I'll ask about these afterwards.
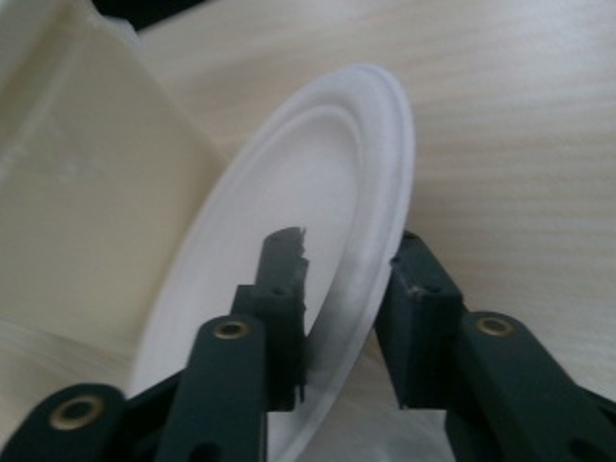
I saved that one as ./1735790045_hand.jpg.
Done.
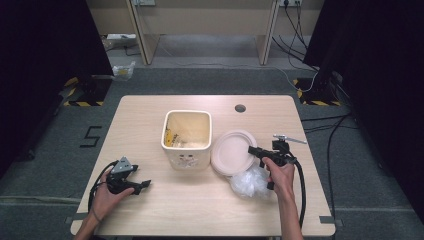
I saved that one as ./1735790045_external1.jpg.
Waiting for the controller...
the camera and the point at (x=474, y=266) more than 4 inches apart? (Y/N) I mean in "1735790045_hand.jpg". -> Y
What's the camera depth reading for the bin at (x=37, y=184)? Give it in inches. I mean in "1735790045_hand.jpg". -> Approximately 7 inches.
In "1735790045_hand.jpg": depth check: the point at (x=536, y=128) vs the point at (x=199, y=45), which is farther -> The point at (x=199, y=45) is deeper.
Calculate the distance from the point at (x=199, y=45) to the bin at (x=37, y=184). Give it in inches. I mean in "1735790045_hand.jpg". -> I get 14 inches.
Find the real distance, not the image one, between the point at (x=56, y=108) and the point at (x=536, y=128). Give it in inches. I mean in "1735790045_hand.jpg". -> The distance is about 8 inches.
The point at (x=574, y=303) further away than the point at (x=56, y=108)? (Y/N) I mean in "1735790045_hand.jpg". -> N
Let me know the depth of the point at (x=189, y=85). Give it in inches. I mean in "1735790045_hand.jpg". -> Depth: 17 inches.
